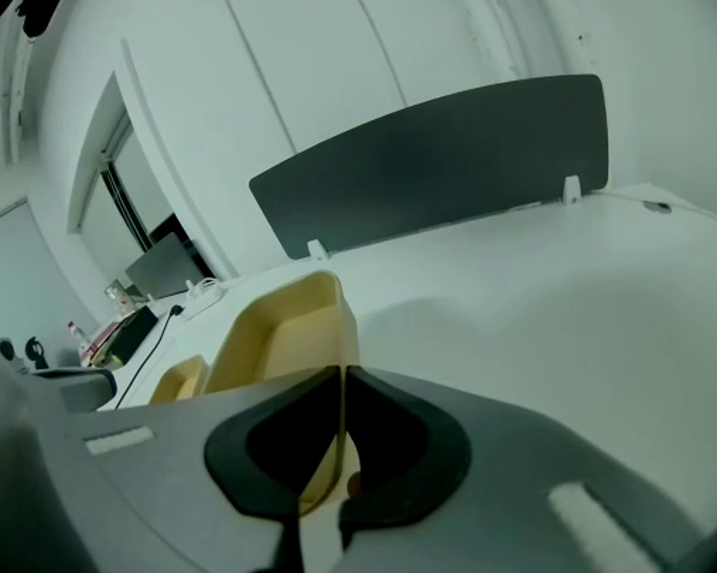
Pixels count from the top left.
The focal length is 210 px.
Tell me how far into the scene the point at (412, 280) sits, measured from the camera. Report lengths in centimeters. Round it. 35 cm
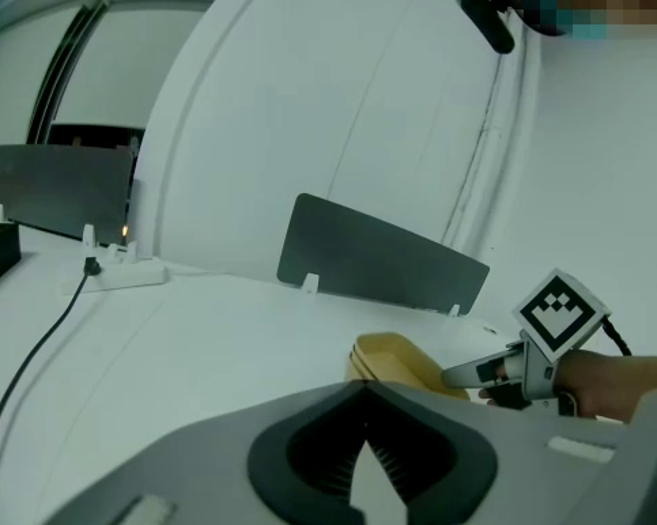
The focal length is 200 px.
Tell me how far into the scene the point at (540, 355) sits, measured from the camera. Report lengths in centimeters. Round it. 11 cm
